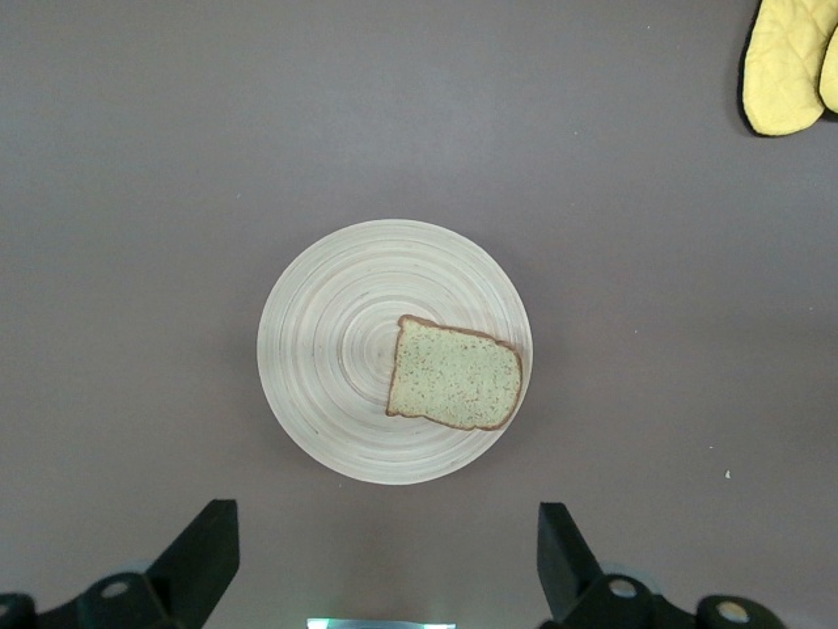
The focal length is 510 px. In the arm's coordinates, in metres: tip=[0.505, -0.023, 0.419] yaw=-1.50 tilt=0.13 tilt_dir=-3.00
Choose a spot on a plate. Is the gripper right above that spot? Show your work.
Plate: at (335, 304)
Spot straight below the gripper: (410, 296)
Offset right in the picture: about -0.082 m
Offset up in the picture: about -0.006 m
Picture right, in the arm's axes = (cos(yaw), sin(yaw)) = (cos(-1.50), sin(-1.50)) = (0.071, -0.997)
Picture up, in the arm's axes = (-sin(yaw), cos(yaw)) = (0.997, 0.071)
Move = offset right * picture right + offset up * picture up = -0.082 * (0.071, -0.997) + (-0.006) * (0.997, 0.071) = (-0.012, 0.081) m
Goal = tip + move = (0.505, -0.023) + (-0.012, 0.081) = (0.493, 0.058) m
Distance to move = sqrt((-0.012)^2 + 0.081^2) = 0.082 m
Lined up (within 0.02 m)? 0.082 >= 0.02, so no
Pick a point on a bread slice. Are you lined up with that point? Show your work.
Bread slice: at (458, 379)
Spot straight below the gripper: (410, 296)
Offset right in the picture: about 0.051 m
Offset up in the picture: about -0.086 m
Picture right, in the arm's axes = (cos(yaw), sin(yaw)) = (cos(-1.50), sin(-1.50)) = (0.071, -0.997)
Picture up, in the arm's axes = (-sin(yaw), cos(yaw)) = (0.997, 0.071)
Move = offset right * picture right + offset up * picture up = 0.051 * (0.071, -0.997) + (-0.086) * (0.997, 0.071) = (-0.082, -0.057) m
Goal = tip + move = (0.505, -0.023) + (-0.082, -0.057) = (0.423, -0.080) m
Distance to move = sqrt((-0.082)^2 + (-0.057)^2) = 0.100 m
Lined up (within 0.02 m)? 0.100 >= 0.02, so no
